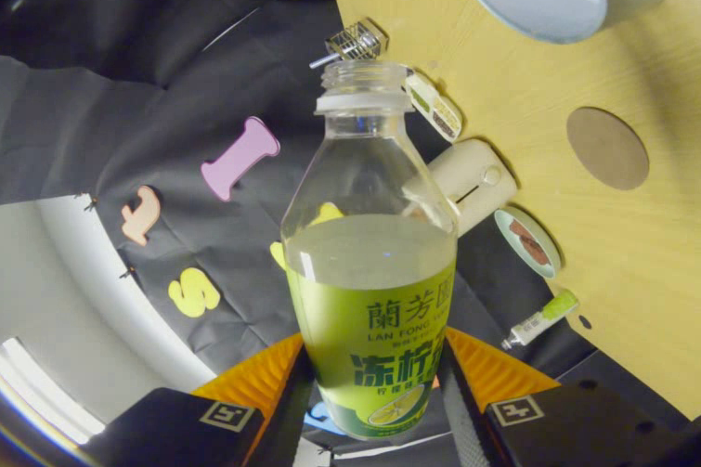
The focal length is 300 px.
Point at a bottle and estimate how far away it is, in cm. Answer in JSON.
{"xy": [369, 232], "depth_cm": 8.0}
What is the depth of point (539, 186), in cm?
50.6
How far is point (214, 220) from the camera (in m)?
0.871
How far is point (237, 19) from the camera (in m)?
0.730
